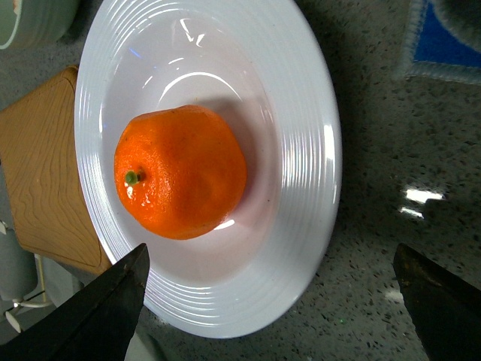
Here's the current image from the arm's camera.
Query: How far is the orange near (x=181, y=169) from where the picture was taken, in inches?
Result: Looks like 5.4 in.
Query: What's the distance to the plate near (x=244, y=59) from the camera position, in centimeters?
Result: It's 15.2 cm away.
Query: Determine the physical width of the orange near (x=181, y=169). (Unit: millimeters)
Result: That'd be about 71 mm.
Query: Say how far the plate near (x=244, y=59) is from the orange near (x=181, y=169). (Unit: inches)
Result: About 2.6 in, straight-line.
